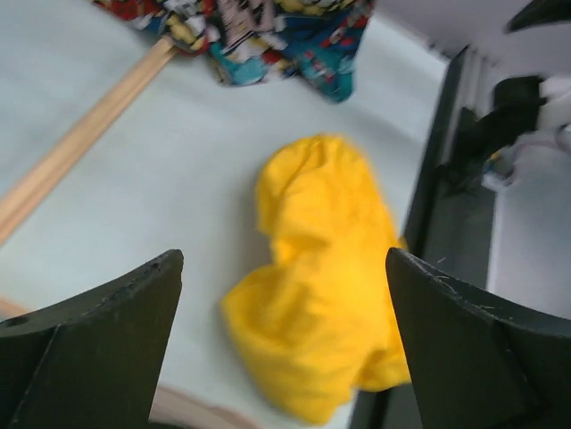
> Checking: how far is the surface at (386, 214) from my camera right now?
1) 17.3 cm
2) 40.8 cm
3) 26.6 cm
2
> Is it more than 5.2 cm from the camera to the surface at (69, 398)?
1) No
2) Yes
2
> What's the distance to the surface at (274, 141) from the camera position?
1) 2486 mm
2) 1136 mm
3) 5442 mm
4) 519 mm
4
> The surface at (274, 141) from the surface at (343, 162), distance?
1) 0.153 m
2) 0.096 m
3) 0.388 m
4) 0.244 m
1
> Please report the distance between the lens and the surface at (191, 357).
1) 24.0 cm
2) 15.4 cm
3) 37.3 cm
3
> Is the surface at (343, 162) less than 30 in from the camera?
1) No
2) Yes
2
